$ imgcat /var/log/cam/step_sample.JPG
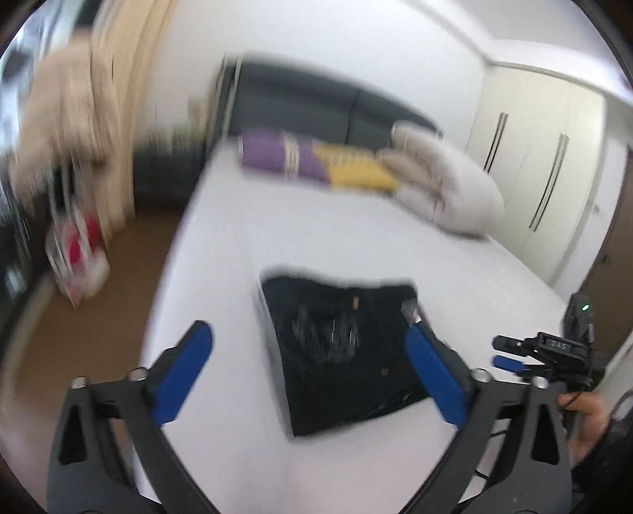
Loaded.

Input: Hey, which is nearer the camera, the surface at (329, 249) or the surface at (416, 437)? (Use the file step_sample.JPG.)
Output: Pretty sure it's the surface at (416, 437).
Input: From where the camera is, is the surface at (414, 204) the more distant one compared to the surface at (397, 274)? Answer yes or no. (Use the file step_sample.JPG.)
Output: yes
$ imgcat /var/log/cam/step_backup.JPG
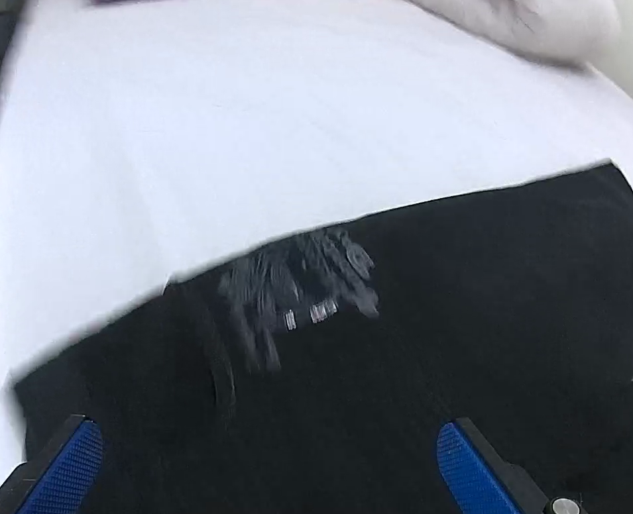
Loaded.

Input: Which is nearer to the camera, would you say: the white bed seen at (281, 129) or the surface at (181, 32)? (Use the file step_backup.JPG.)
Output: It looks like the white bed seen at (281, 129) is nearer.
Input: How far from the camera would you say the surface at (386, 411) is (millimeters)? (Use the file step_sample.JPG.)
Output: That's 238 mm.
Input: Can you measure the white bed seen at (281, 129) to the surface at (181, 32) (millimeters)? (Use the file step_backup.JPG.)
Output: roughly 271 mm
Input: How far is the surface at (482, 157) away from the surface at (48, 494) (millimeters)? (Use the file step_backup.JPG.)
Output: I'd say 416 mm.
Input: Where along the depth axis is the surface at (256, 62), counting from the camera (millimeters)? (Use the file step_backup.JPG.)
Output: Roughly 417 mm.
